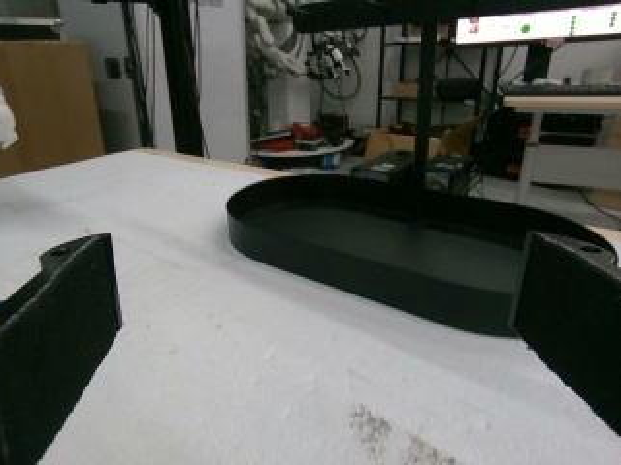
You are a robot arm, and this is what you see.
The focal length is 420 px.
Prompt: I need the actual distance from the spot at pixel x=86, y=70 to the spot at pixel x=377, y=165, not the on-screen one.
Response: I'd say 4.6 feet.

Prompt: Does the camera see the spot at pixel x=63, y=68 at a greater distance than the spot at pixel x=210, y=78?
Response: no

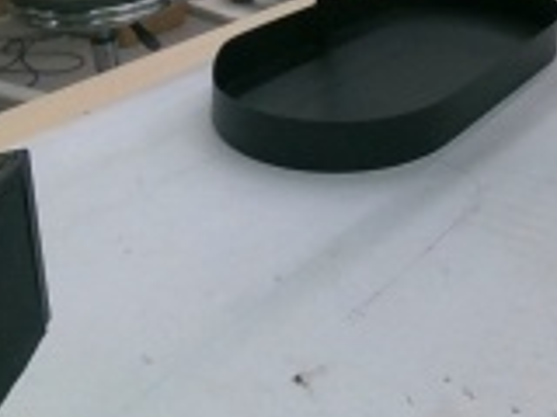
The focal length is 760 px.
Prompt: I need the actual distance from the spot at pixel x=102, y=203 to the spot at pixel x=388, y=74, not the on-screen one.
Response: I'd say 0.7 feet.

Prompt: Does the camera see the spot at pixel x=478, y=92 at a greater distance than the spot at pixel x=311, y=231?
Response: yes

